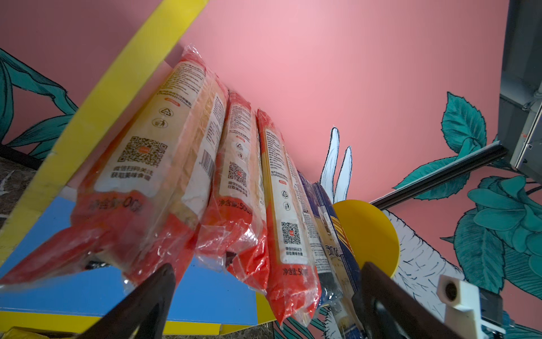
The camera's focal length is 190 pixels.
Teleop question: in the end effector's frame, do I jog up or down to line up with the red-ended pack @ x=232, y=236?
Down.
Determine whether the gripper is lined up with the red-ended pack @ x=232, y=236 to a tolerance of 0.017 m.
no
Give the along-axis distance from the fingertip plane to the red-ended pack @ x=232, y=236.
4.3 cm forward.
